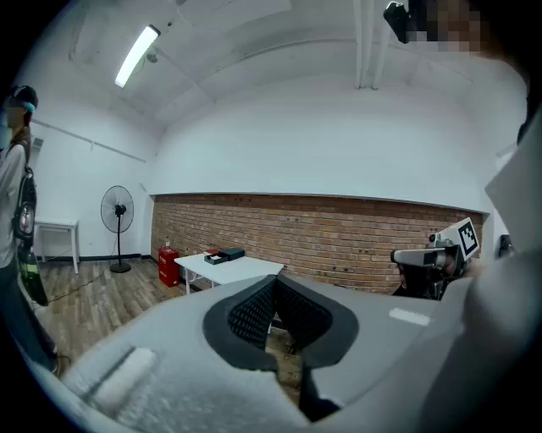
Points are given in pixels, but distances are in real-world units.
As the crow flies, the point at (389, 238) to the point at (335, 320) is 1.315 meters.
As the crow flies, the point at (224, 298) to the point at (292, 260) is 1.182 meters.
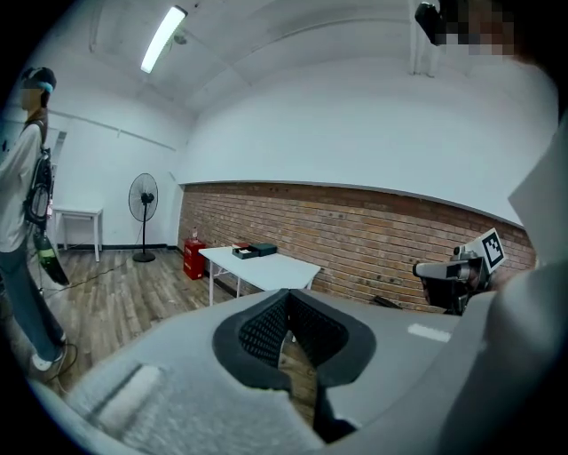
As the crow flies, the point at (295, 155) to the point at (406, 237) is 1.105 meters.
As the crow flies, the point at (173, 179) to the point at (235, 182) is 1.876 meters.
